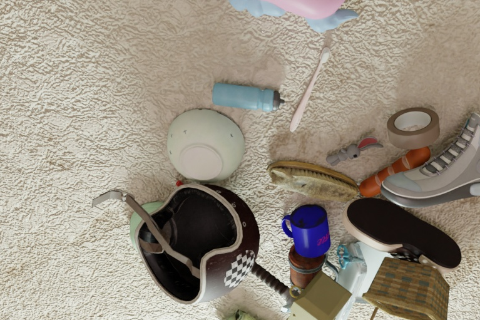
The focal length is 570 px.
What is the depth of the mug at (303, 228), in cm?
123.8
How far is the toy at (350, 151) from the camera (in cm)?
112.3
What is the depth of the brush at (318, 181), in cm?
116.6
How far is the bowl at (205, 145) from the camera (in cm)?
110.8
